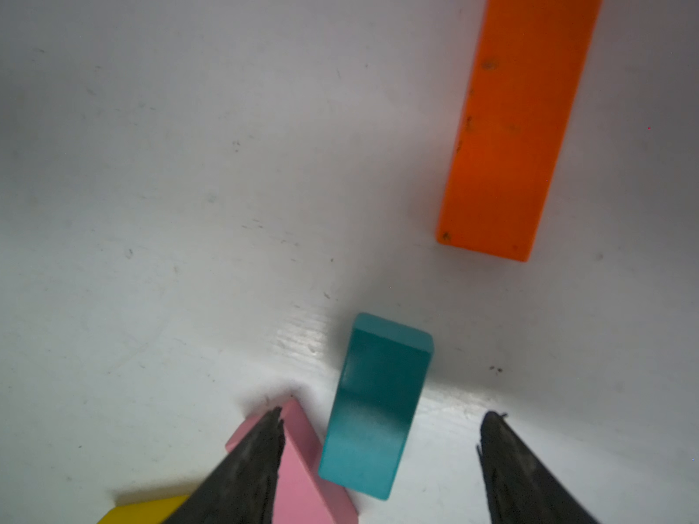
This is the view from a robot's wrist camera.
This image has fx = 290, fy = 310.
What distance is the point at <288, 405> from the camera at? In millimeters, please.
About 121 mm
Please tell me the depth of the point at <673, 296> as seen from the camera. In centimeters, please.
About 8.9 cm
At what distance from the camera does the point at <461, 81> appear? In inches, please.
About 3.5 in
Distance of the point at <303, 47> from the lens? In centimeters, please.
About 9.7 cm
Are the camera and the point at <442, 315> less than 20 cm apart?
Yes
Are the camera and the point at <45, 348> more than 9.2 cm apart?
Yes
